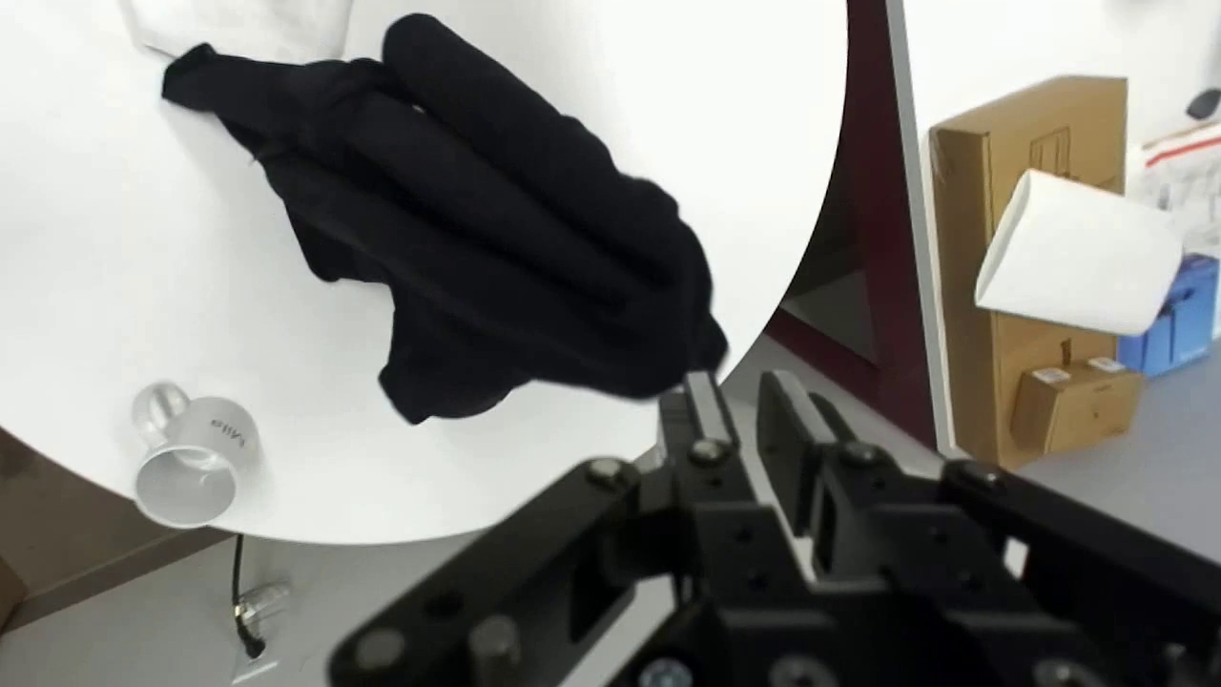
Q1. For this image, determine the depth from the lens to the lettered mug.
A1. 59.3 cm

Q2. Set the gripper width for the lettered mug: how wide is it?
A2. 9.6 cm

